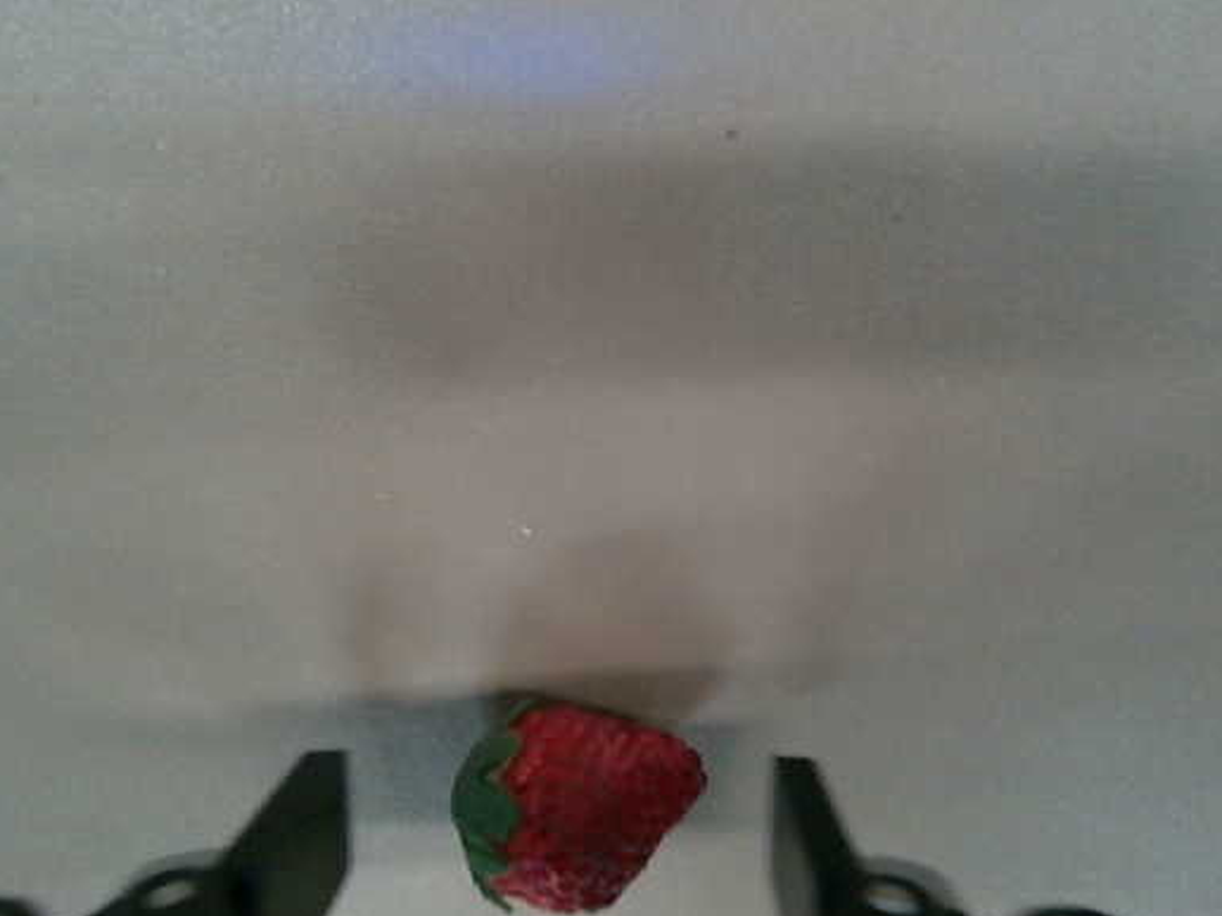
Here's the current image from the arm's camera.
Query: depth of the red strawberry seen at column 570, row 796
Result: 13.0 centimeters.
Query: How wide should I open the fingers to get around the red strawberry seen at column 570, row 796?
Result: 3.0 centimeters.
